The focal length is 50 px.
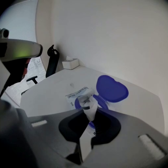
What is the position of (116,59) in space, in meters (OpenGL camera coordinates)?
(0.181, 0.140, -0.229)

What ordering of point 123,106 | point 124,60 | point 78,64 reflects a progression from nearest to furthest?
point 123,106 < point 124,60 < point 78,64

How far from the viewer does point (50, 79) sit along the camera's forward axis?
339 mm

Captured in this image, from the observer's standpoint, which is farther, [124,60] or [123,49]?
[124,60]

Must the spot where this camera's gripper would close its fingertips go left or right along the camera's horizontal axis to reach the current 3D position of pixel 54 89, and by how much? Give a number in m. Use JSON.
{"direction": "left", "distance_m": 0.175}

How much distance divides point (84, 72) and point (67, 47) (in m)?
0.377

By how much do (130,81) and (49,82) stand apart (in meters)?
0.524

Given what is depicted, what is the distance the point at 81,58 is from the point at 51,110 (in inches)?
16.93

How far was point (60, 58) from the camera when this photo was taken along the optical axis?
2.301 feet

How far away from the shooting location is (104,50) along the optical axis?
24.5cm

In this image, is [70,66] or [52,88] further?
[70,66]

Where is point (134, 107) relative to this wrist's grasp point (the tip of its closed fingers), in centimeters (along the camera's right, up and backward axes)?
(19.0, -4.8, -2.0)

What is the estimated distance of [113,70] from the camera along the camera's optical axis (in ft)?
0.908

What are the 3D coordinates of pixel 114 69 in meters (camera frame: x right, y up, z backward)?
(0.192, 0.091, -0.269)

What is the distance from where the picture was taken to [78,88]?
249 mm

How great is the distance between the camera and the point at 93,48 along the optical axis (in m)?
0.292

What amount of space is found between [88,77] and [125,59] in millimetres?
242

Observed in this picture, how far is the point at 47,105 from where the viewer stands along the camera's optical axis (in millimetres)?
185

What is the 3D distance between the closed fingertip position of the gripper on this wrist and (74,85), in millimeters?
173

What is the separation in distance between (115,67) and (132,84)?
152 millimetres

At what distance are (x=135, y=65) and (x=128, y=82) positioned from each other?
11.3 centimetres

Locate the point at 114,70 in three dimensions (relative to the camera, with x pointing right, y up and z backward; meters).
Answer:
(0.193, 0.086, -0.272)

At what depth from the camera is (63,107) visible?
0.580ft

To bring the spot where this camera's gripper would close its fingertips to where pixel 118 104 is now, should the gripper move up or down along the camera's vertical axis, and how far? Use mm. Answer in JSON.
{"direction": "down", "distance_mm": 32}

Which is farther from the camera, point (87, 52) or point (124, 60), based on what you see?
point (87, 52)

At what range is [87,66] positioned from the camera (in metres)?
0.426

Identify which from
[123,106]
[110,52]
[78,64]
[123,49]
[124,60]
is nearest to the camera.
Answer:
[123,106]
